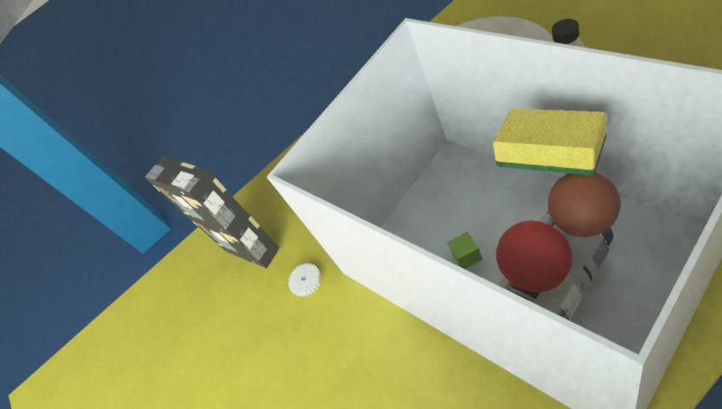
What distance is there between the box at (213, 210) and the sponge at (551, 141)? 16.2 inches
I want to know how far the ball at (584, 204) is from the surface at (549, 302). 4.3 inches
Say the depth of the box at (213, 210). 26.0 inches
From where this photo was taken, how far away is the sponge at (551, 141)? 18.9 inches
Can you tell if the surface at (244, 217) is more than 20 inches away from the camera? yes
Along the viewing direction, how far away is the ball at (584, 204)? 18.4 inches
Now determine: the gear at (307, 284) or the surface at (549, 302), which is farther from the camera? the gear at (307, 284)
